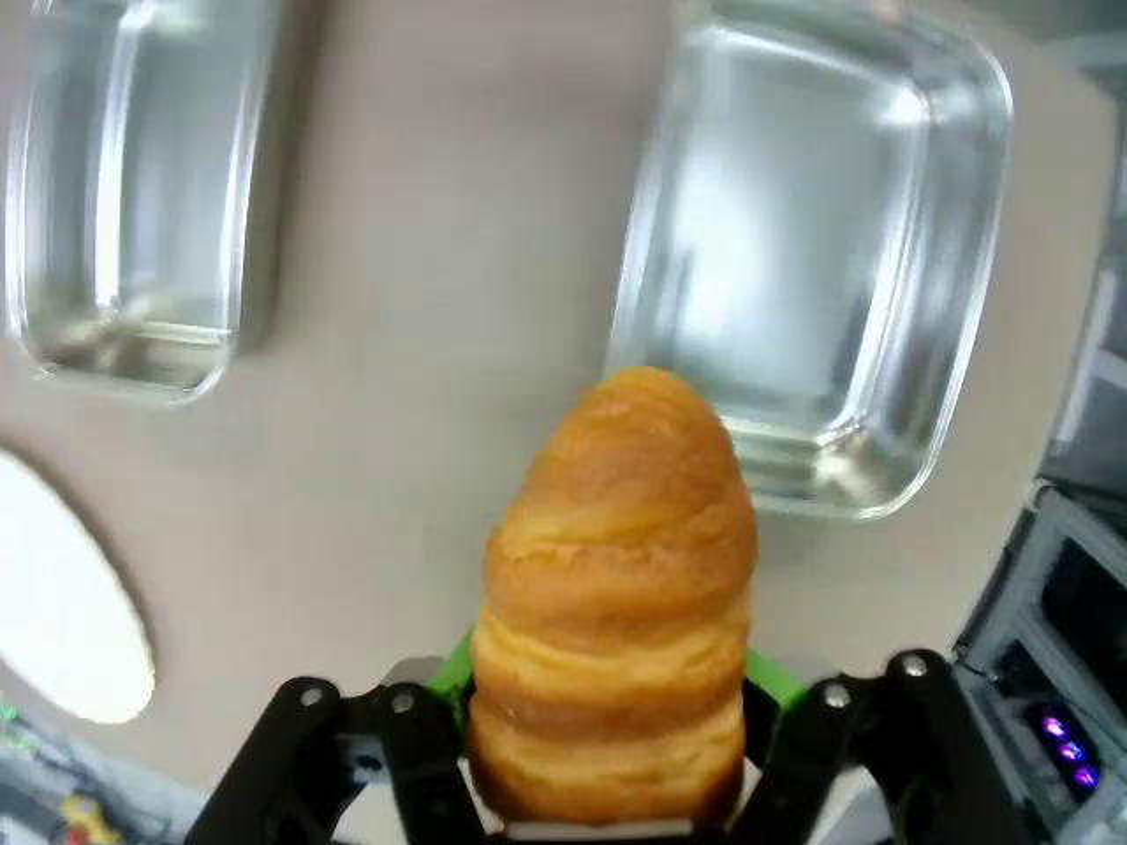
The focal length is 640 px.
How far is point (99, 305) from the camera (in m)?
0.250
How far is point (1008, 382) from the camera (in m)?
0.250
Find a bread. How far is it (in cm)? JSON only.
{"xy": [617, 620], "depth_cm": 8.6}
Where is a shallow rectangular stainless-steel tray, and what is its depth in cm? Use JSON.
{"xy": [807, 259], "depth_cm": 24.0}
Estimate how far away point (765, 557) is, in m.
0.283
